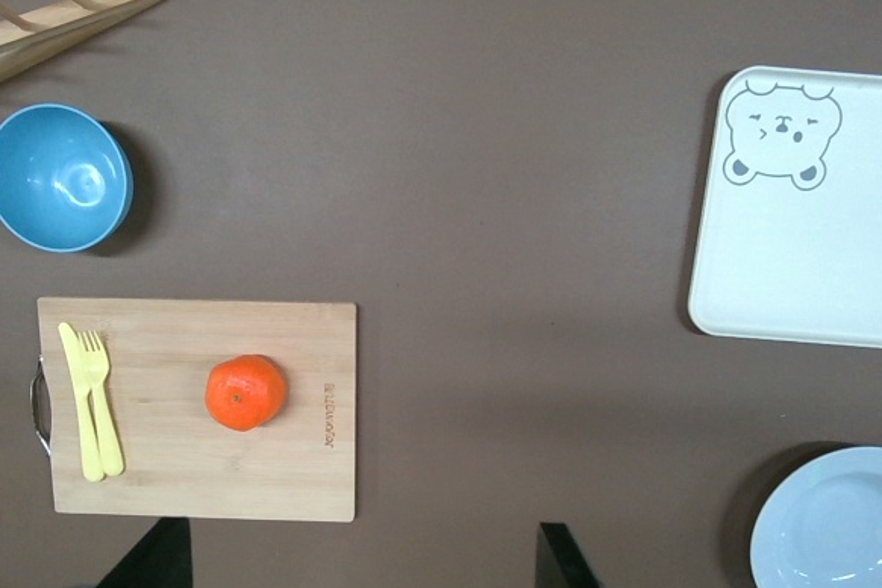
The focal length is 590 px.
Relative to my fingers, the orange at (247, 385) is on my left.
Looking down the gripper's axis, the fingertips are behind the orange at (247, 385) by 393 mm.
